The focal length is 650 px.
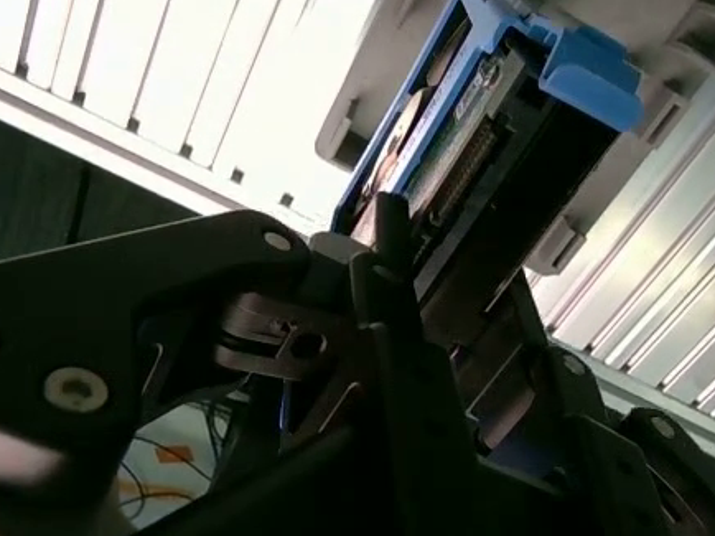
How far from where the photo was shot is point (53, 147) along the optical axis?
1365 mm

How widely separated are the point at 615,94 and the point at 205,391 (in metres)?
0.09

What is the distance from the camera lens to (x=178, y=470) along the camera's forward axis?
61.93 inches

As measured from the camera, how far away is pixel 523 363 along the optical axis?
0.13 metres

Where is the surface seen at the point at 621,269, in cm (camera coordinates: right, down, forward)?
(20.7, 0.1, 50.0)

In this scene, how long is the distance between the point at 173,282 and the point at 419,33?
363 mm

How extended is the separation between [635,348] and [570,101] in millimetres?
467

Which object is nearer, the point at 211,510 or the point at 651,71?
the point at 211,510

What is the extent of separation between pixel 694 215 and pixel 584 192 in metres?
0.09

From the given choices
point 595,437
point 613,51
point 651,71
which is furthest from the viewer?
point 651,71

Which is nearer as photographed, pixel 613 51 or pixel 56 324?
pixel 56 324

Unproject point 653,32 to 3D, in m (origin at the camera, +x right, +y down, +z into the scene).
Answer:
(0.188, -0.150, 0.413)

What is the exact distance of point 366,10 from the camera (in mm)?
430

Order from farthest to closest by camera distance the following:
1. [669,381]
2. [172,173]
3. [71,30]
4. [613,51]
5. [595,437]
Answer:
[669,381], [172,173], [71,30], [613,51], [595,437]

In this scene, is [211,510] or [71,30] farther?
[71,30]

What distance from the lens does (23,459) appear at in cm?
6.6

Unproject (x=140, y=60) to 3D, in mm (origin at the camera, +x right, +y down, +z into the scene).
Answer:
(-146, -139, 457)

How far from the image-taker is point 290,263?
0.11 metres

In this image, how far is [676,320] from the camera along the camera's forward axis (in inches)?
20.33

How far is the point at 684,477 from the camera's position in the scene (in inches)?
4.23

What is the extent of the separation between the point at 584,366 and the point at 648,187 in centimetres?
38.8

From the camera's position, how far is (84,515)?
0.07 m

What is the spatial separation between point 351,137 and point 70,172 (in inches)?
43.52
